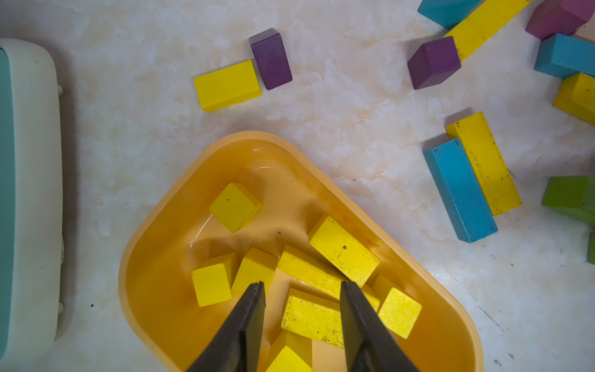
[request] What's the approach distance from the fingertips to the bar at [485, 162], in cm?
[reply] around 12.0 cm
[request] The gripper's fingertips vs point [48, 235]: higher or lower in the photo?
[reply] lower
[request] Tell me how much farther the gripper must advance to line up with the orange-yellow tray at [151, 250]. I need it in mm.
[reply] around 59 mm
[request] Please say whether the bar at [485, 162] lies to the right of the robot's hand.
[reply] yep
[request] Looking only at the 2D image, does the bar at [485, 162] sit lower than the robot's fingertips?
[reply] nope
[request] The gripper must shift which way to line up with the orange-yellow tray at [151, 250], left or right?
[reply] left
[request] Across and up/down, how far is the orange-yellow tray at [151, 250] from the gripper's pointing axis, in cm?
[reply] left: 11.6 cm; down: 3.3 cm
